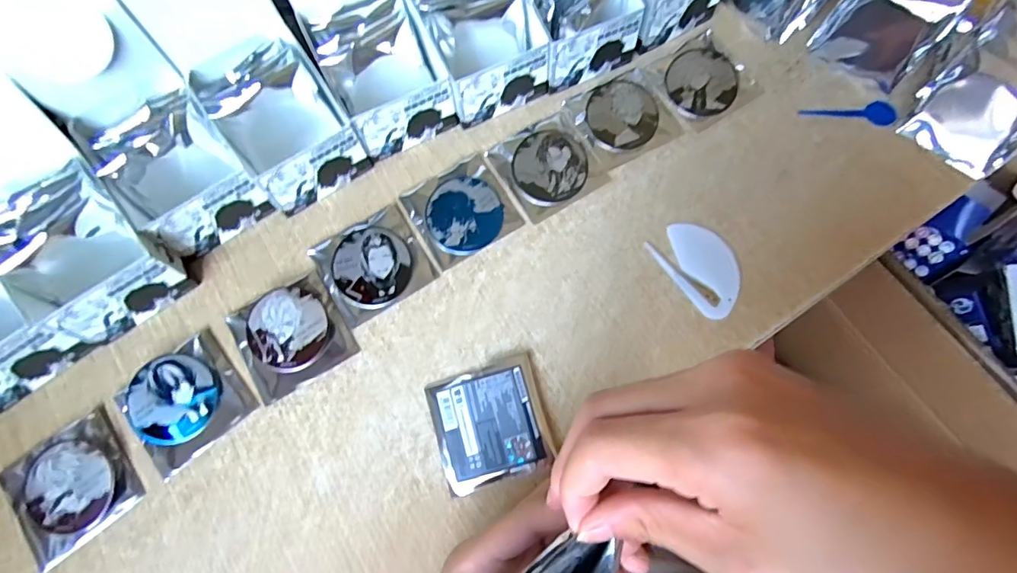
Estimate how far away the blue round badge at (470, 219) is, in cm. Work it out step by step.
Opposite edges: (420, 237), (503, 187)
Actual size across the line of sight ≈ 7.0 cm
Size in the image = √((503 − 420)² + (237 − 187)²) = 97 px
Focal length ≈ 510 px
Distance = focal length × actual size / size in the image = 510 × 7.0 / 97 = 36.8 cm
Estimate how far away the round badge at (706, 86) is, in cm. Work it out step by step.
Opposite edges: (664, 82), (739, 82)
Actual size across the line of sight ≈ 5.9 cm
Size in the image = 739 − 664 = 75 px
Distance = focal length × actual size / size in the image = 510 × 5.9 / 75 = 40.1 cm
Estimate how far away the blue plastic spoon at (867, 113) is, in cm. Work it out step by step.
Opposite edges: (801, 110), (895, 122)
Actual size across the line of sight ≈ 7.3 cm
Size in the image = √((895 − 801)² + (122 − 110)²) = 95 px
Distance = focal length × actual size / size in the image = 510 × 7.3 / 95 = 39.2 cm
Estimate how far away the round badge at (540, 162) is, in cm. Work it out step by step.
Opposite edges: (510, 191), (584, 142)
Actual size across the line of sight ≈ 6.6 cm
Size in the image = √((584 − 510)² + (191 − 142)²) = 89 px
Distance = focal length × actual size / size in the image = 510 × 6.6 / 89 = 37.8 cm
